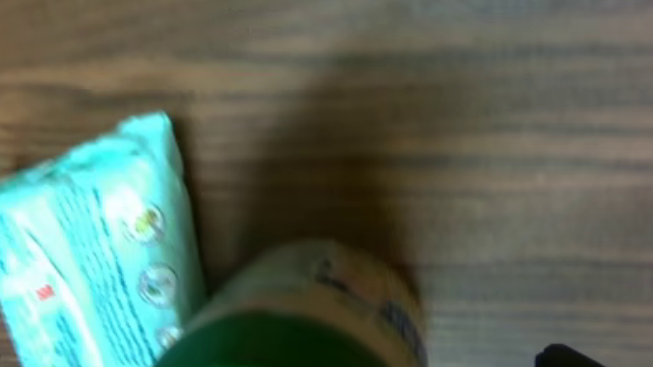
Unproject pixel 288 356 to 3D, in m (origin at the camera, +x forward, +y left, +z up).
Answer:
(0.097, 0.007, -0.031)

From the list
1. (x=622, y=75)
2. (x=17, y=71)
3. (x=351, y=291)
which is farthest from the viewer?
(x=17, y=71)

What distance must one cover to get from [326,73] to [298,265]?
60mm

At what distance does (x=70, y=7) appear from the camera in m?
0.173

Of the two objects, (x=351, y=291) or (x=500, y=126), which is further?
(x=500, y=126)

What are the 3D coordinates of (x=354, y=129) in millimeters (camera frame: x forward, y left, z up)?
(167, -8, 17)

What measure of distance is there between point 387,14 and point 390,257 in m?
0.074

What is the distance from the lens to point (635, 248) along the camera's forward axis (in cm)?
16.1

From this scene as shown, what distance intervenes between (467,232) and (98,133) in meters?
0.126

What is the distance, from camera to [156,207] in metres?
0.154

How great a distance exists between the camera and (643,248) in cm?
16.1

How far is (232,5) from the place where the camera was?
16.5 cm

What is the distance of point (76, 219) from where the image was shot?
0.505 feet

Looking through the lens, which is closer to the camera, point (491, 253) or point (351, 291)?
point (351, 291)

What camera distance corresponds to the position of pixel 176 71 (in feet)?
0.562

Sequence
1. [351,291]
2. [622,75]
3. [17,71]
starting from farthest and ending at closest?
[17,71] → [622,75] → [351,291]

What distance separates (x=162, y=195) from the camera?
0.509 ft

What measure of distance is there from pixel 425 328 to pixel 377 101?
73 millimetres

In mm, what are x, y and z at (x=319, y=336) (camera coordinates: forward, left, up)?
(105, 2, -30)

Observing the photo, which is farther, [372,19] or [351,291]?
[372,19]

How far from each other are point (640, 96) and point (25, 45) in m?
0.194

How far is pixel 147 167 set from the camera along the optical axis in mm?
153

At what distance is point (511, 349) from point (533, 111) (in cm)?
7.3
